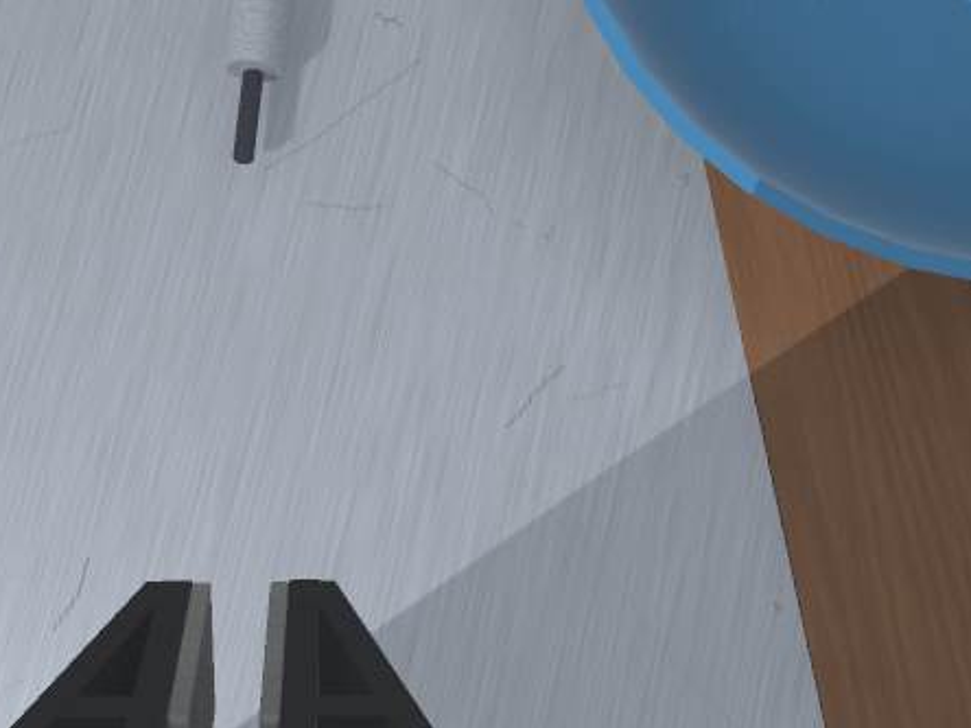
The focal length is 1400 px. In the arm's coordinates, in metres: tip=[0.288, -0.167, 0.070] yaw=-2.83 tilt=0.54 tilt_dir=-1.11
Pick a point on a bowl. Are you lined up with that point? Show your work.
Bowl: pixel (943, 12)
Where the gripper would land: (331, 634)
Error right in the picture: about 0.113 m
Error up in the picture: about 0.110 m
Picture right, in the arm's axes = (cos(yaw), sin(yaw)) = (cos(-2.83), sin(-2.83)) = (-0.952, -0.307)
Picture up, in the arm's axes = (-sin(yaw), cos(yaw)) = (0.307, -0.952)
Move = error right * picture right + error up * picture up = 0.113 * (-0.952, -0.307) + 0.110 * (0.307, -0.952) = (-0.074, -0.139) m
Goal = tip + move = (0.288, -0.167) + (-0.074, -0.139) = (0.214, -0.306) m
Distance to move = sqrt((-0.074)^2 + (-0.139)^2) = 0.157 m
Lined up (within 0.02 m)? 0.157 >= 0.02, so no
